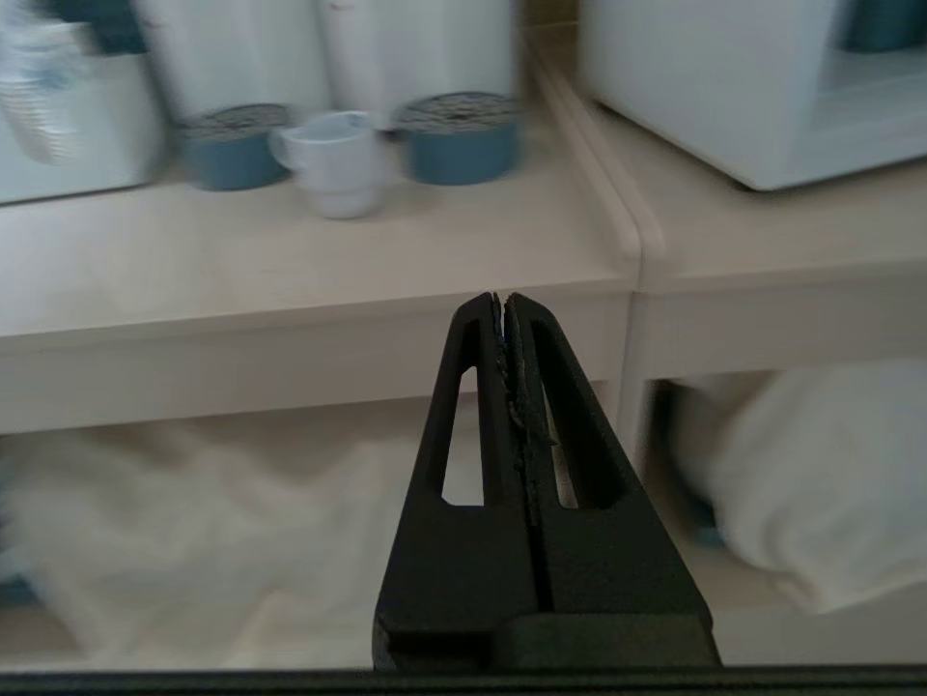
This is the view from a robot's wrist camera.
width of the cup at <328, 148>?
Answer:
7.6 centimetres wide.
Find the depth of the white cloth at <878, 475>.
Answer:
Close to 69.7 centimetres.
